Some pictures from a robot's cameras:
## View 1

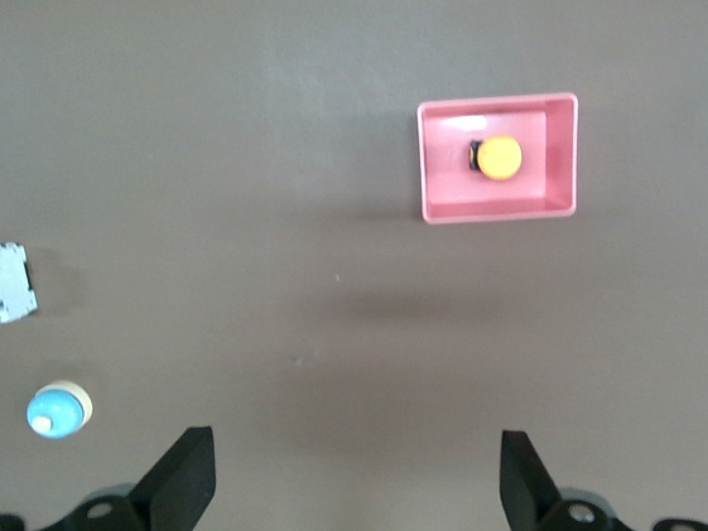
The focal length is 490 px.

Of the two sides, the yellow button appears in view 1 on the right.
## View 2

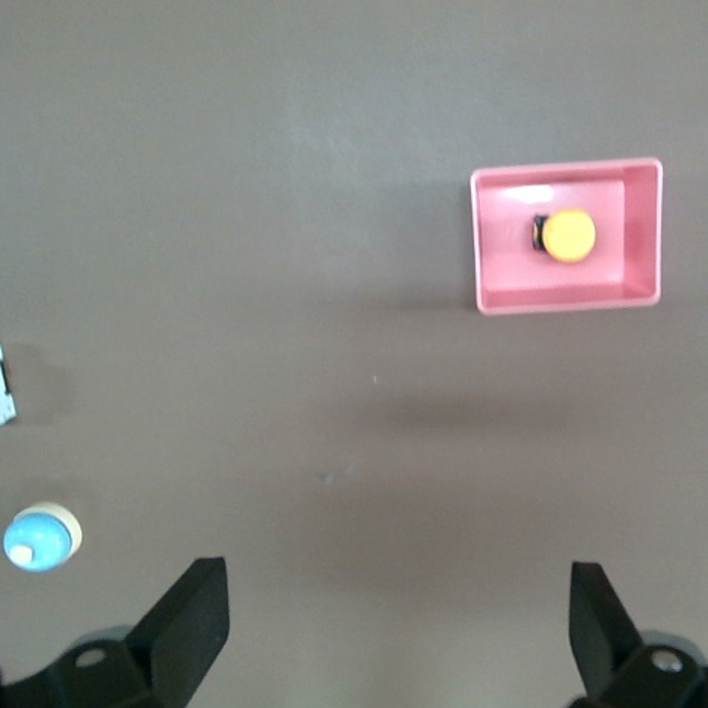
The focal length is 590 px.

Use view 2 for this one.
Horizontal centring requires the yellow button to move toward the left.
